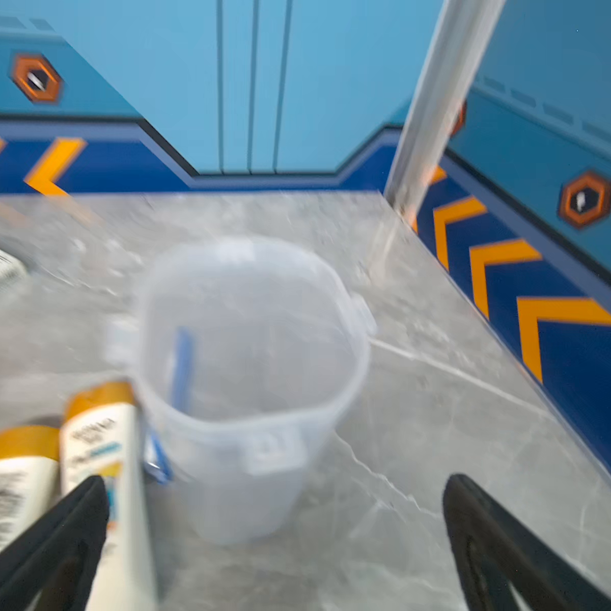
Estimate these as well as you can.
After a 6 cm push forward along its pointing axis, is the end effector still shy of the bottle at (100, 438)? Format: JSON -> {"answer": true}
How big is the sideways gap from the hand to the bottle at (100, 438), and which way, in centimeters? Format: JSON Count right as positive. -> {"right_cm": -10.2}
